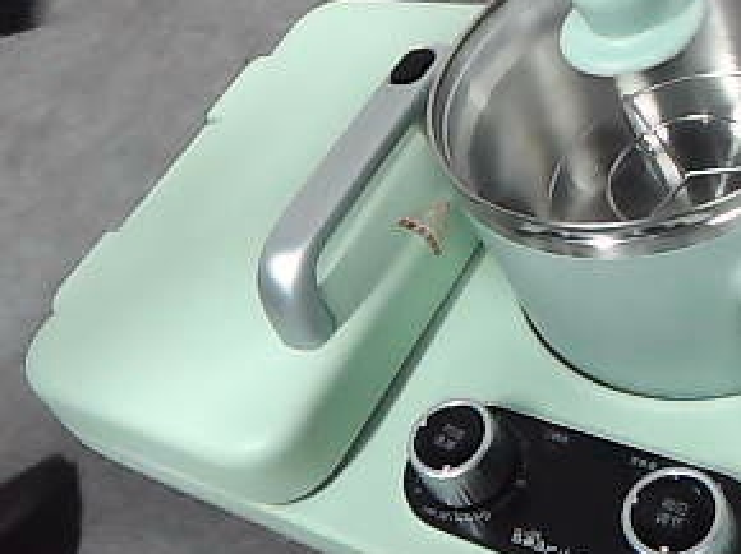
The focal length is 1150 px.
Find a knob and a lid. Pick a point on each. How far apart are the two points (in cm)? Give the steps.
Knob: pixel (675, 511), depth: about 35.4 cm
Lid: pixel (665, 82), depth: about 38.9 cm
Offset across the image: about 13.6 cm
Depth offset = 38.9 - 35.4 = 3.5 cm
Straight-line distance = sqrt(offset across the image^2 + depth offset^2) = sqrt(13.6^2 + 3.5^2) = 14.0 cm
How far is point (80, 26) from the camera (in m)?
0.90
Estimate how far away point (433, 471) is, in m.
0.40
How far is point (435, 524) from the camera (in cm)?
40.2
